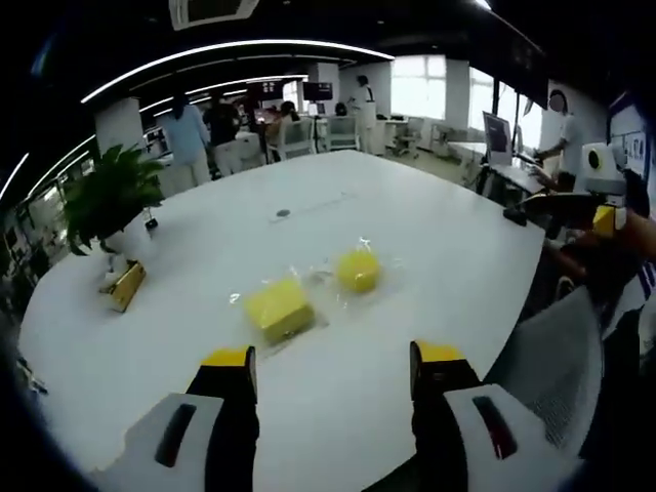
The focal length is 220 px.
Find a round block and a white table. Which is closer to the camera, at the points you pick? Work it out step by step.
Round block: pixel (359, 271), depth ≈ 35.9 cm
White table: pixel (338, 195), depth ≈ 70.2 cm
Depths: 35.9 < 70.2
Answer: round block
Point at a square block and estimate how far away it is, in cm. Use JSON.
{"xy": [279, 308], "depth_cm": 29.5}
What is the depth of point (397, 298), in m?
0.35
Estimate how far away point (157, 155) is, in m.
3.57
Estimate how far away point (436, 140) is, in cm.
410.4
